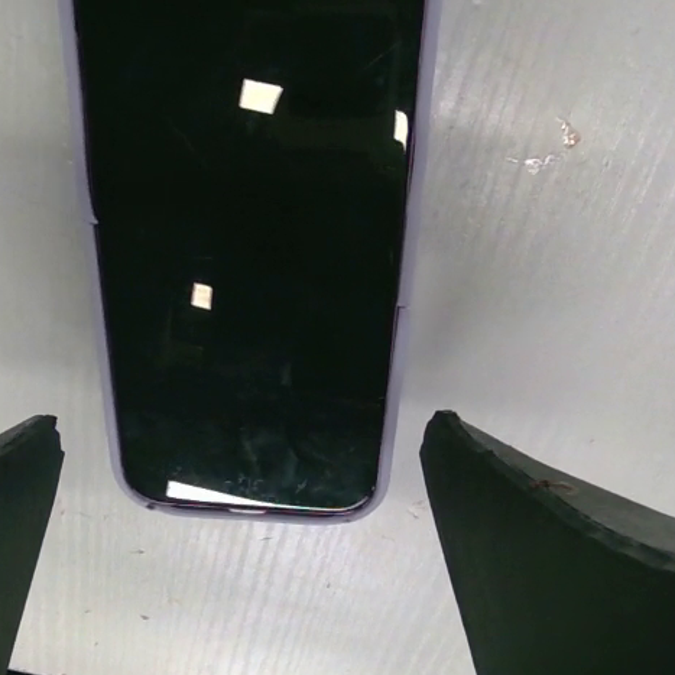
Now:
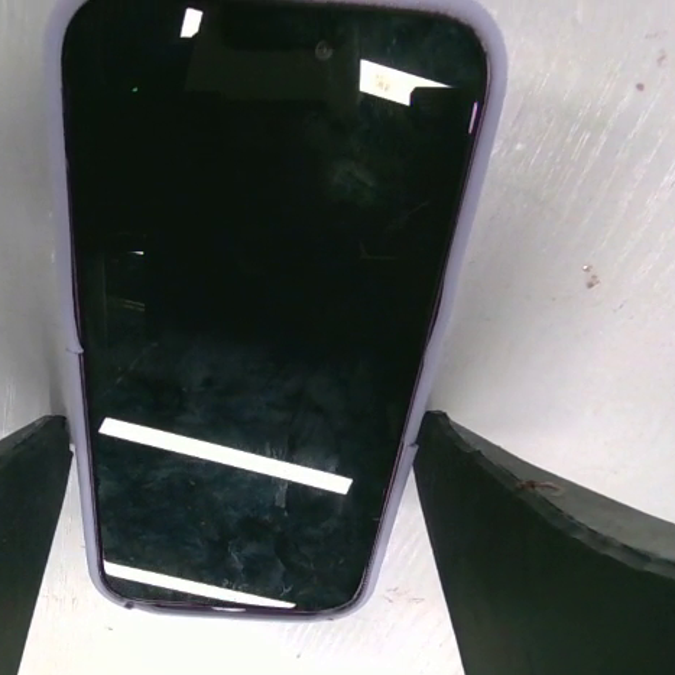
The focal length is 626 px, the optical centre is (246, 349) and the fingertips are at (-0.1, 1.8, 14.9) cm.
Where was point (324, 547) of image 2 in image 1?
[333, 431]
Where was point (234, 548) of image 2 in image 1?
[246, 436]
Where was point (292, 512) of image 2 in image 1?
[298, 390]
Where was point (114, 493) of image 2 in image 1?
[134, 378]
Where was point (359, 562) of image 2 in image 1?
[371, 451]
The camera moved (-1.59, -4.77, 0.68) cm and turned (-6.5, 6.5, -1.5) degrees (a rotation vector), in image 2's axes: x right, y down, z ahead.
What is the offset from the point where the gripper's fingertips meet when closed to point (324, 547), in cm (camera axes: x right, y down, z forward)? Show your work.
In image 1: (333, 431)
Lens distortion: small
Without the rotation = (333, 431) rotated by (6.5, -6.5, 1.5) degrees = (260, 360)
Parallax in y = 360 - 547 = -187 px
Pixels from centre = 360 - 349 = 11 px
Depth = (focal length · move down - pixels from centre · move ahead) / parallax = (626 · (-4.77) - 11 · 0.68) / (-187) = (-2986.02 - 7.48) / (-187) = -2993.5 / (-187) = 16.0 cm
Right of the camera = (x - centre x) · depth / focal length = (324 - 246) · 16.0 / 626 = 2.0 cm
Down from the camera = (y - centre y) · depth / focal length = (547 - 349) · 16.0 / 626 = 5.1 cm
From the fingertips = (right, down, depth) - fingertips = (2.0, 5.1, 16.0) - (-0.1, 1.8, 14.9) = (2.1, 3.3, 1.1) cm
Is that point where the fingertips would close? no
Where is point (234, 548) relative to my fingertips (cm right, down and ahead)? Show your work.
In image 1: (246, 436)
Lens distortion: small
Without the rotation = (246, 436) rotated by (6.5, -6.5, 1.5) degrees = (174, 364)
Parallax in y = 364 - 548 = -184 px
Pixels from centre = 364 - 349 = 15 px
Depth = (focal length · move down - pixels from centre · move ahead) / parallax = (626 · (-4.77) - 15 · 0.68) / (-184) = (-2986.02 - 10.2) / (-184) = -2996.22 / (-184) = 16.3 cm
Right of the camera = (x - centre x) · depth / focal length = (234 - 246) · 16.3 / 626 = -0.3 cm
Down from the camera = (y - centre y) · depth / focal length = (548 - 349) · 16.3 / 626 = 5.2 cm
From the fingertips = (right, down, depth) - fingertips = (-0.3, 5.2, 16.3) - (-0.1, 1.8, 14.9) = (-0.2, 3.4, 1.4) cm
Is that point where the fingertips would close? no
